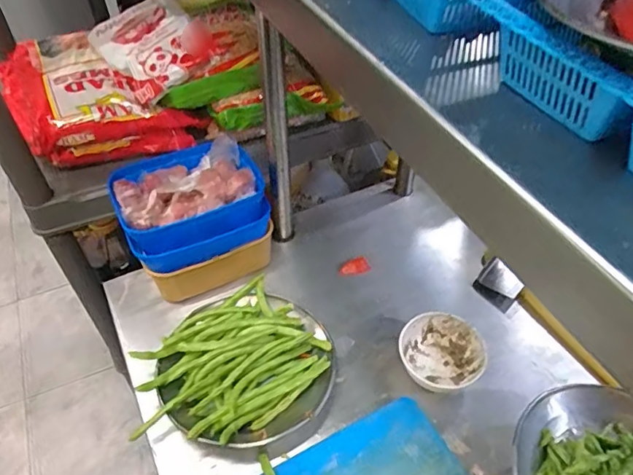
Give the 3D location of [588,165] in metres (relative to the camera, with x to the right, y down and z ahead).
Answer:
(0.147, -0.039, 0.284)

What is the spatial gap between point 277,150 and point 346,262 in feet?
0.711

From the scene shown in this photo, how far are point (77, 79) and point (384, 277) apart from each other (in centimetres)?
53.5

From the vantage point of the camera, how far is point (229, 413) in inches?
24.84

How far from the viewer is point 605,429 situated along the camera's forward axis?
1.917 feet

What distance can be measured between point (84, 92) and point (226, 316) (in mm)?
380

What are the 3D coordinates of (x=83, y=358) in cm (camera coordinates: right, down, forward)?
(-75.9, 39.3, 171.3)

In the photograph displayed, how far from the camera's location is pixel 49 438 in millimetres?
1517

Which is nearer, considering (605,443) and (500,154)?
(500,154)

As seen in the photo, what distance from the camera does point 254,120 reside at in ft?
2.562

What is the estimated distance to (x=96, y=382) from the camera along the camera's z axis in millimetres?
1626

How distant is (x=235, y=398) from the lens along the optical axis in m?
0.646

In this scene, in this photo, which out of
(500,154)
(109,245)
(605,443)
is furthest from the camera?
(109,245)

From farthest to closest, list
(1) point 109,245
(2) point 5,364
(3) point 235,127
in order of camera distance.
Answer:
(2) point 5,364 > (1) point 109,245 > (3) point 235,127

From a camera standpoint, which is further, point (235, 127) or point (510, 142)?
point (235, 127)

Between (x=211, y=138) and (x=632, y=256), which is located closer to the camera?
(x=632, y=256)

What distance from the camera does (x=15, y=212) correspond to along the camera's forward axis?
7.518ft

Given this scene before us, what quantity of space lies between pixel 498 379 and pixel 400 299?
0.561ft

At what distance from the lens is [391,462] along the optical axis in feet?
1.950

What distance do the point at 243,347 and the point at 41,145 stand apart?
42.1 centimetres

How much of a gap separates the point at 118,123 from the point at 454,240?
54.9 cm

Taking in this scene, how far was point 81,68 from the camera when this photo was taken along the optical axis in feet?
2.596

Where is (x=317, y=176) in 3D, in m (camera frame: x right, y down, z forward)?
(0.002, -0.119, 1.027)
